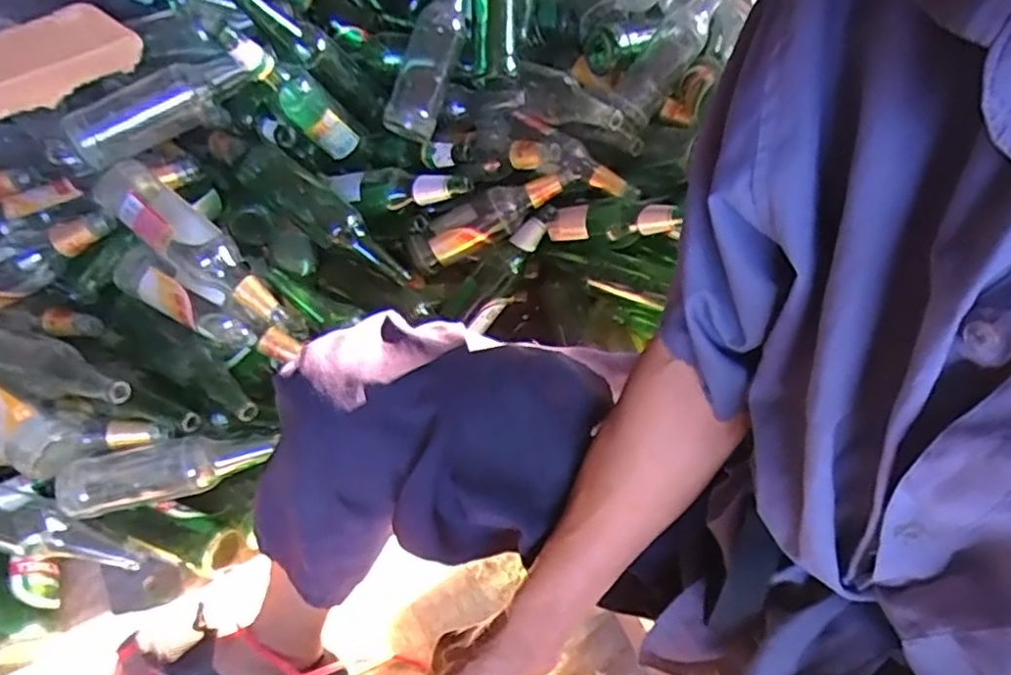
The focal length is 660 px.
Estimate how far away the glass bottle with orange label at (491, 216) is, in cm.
93.2
